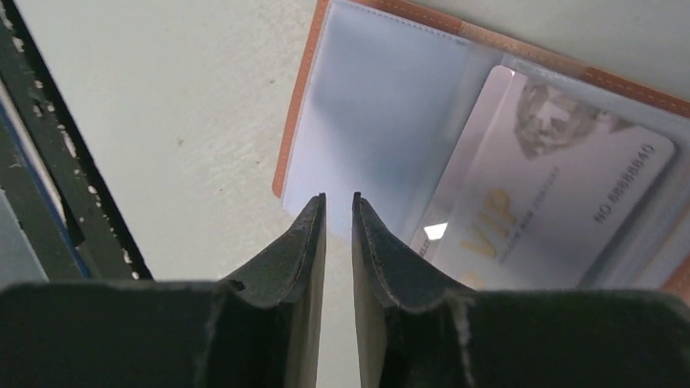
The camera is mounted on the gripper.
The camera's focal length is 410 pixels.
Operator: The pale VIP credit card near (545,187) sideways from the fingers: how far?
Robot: Right by 6 cm.
